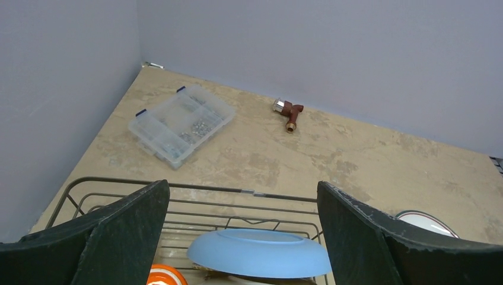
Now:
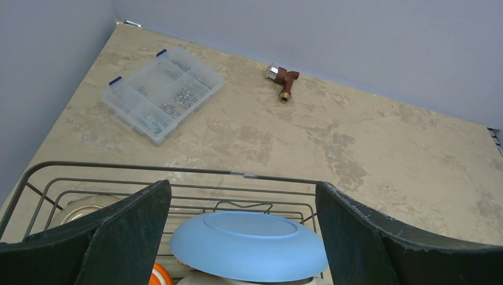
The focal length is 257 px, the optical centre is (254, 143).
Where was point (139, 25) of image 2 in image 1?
[161, 67]
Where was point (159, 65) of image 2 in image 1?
[179, 100]
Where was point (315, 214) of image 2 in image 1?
[320, 233]
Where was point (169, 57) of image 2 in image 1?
[188, 93]
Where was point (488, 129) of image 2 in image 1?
[490, 158]
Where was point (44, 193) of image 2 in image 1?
[79, 206]
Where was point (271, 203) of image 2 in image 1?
[278, 221]
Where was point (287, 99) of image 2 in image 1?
[293, 129]
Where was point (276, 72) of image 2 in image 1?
[282, 105]
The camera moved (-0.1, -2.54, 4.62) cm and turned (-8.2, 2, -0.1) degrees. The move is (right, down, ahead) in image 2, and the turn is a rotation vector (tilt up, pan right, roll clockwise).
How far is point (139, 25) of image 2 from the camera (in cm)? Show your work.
In image 1: (161, 67)
Lens distortion: small
Corrected for the turn = (161, 67) rotated by (8.2, -2, 0.1) degrees = (145, 23)
Shift in x = 145 − 139 = 6 px, too small to triangulate
Depth by eye ≈ 62.0 cm
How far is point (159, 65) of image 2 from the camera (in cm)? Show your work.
In image 1: (179, 100)
Lens distortion: small
Corrected for the turn = (179, 100) rotated by (8.2, -2, 0.1) degrees = (166, 60)
Shift in x = 166 − 159 = 7 px, too small to triangulate
Depth by eye ≈ 51.7 cm
